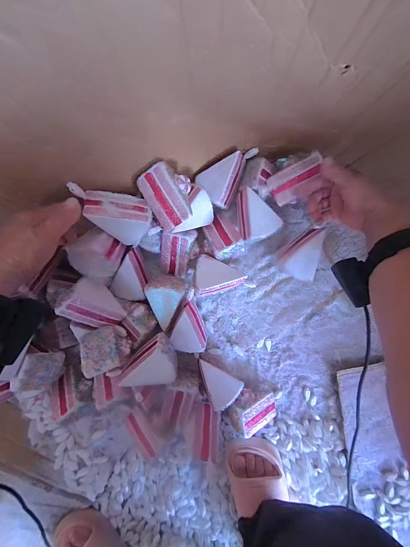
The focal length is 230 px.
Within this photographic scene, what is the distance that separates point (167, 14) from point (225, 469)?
2.220 feet

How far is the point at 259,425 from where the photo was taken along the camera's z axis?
42.8 centimetres

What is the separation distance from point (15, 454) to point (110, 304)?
343 millimetres

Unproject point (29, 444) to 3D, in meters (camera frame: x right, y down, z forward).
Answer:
(-0.327, 0.317, 0.429)

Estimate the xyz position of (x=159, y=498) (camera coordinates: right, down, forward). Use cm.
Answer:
(-9.4, 46.4, 47.5)

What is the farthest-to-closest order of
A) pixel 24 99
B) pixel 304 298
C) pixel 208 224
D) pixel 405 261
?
pixel 304 298
pixel 208 224
pixel 405 261
pixel 24 99

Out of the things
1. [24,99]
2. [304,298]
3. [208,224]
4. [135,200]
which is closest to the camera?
[24,99]

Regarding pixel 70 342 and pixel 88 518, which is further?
pixel 88 518

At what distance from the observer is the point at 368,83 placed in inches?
9.36

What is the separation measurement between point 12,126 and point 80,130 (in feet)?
0.193

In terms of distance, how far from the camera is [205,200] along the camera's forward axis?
38.0 cm

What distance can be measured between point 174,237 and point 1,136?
0.230 meters

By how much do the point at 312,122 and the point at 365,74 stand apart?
98 mm

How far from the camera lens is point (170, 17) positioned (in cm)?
17.4

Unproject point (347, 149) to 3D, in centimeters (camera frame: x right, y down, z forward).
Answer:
(23.4, -20.3, 37.0)

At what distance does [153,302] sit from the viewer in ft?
1.285

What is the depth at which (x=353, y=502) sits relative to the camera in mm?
475

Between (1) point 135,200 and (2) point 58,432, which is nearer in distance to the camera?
(1) point 135,200

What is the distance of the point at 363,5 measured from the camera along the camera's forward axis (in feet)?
0.546

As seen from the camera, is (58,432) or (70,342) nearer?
(70,342)

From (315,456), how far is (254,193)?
54.3cm

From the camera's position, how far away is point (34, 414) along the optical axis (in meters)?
0.442

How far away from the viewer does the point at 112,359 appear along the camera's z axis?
346 mm
